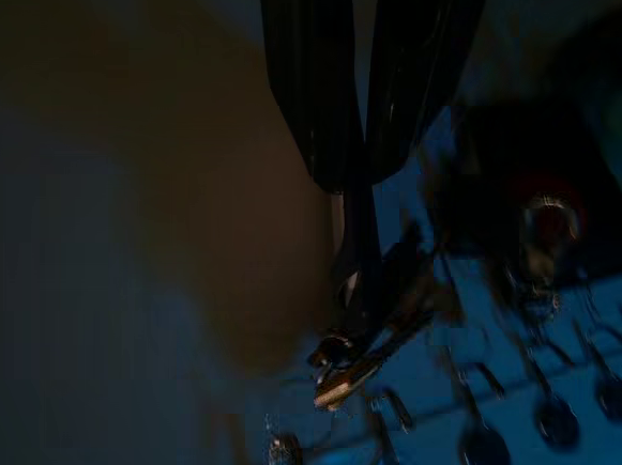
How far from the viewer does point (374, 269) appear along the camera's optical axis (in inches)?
3.55

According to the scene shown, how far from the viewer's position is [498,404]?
0.535 feet

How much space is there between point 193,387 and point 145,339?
0.02 metres

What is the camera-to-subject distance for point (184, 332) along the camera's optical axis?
0.14 metres

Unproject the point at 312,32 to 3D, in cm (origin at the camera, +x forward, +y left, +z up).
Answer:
(6.7, 0.0, 3.2)

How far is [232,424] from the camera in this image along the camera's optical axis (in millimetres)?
130

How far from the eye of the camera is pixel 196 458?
0.12m

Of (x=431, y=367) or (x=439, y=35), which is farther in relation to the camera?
(x=431, y=367)

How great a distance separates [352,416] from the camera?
142mm

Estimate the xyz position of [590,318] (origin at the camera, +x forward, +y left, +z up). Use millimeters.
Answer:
(182, -122, -37)

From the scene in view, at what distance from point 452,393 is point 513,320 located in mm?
41

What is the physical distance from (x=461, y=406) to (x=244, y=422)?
3.24 inches

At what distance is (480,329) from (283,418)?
0.09m

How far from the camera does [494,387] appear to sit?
16.4 centimetres

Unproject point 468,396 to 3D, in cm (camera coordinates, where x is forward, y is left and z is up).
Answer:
(16.0, -6.0, -6.2)

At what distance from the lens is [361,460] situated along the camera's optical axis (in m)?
0.14

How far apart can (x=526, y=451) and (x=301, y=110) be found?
16.1 cm

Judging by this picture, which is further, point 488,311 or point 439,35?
point 488,311

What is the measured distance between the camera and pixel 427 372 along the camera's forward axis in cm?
15.8

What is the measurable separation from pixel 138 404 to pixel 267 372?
0.128 feet
